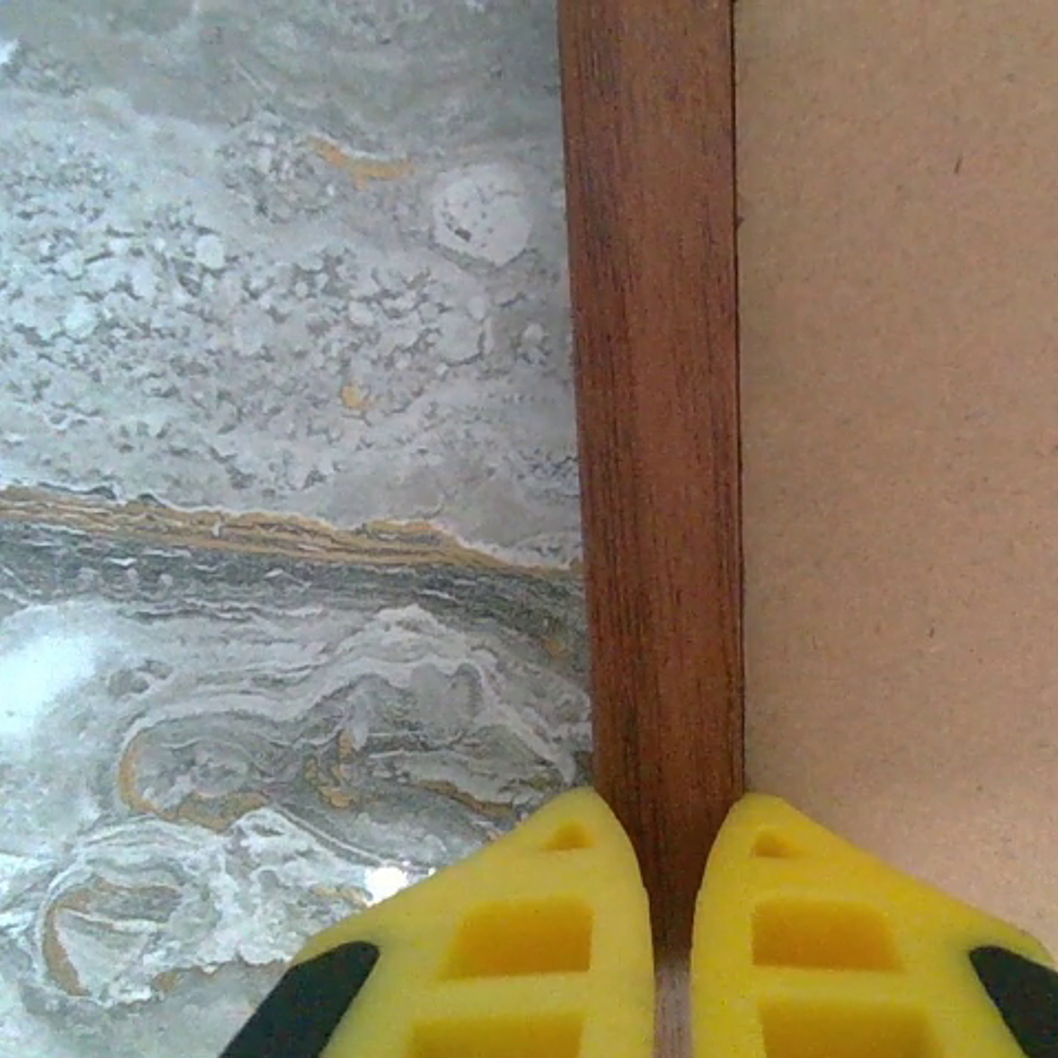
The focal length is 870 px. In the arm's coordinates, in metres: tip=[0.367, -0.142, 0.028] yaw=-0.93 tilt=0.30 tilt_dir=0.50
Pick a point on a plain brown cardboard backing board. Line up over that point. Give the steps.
Plain brown cardboard backing board: pixel (1050, 233)
Going straight down, the gripper lands at: (668, 810)
Offset right in the picture ≈ 0.040 m
Offset up in the picture ≈ 0.066 m
Picture right, in the arm's axes = (cos(yaw), sin(yaw)) = (cos(-0.93), sin(-0.93)) = (0.598, -0.802)
Picture up, in the arm's axes = (-sin(yaw), cos(yaw)) = (0.802, 0.598)
Move = offset right * picture right + offset up * picture up = 0.040 * (0.598, -0.802) + 0.066 * (0.802, 0.598) = (0.077, 0.007) m
Target = tip + move = (0.367, -0.142) + (0.077, 0.007) = (0.444, -0.135) m
Length of the move = sqrt(0.077^2 + 0.007^2) = 0.077 m
Lined up before moving (within 0.02 m)? 0.077 >= 0.02, so no
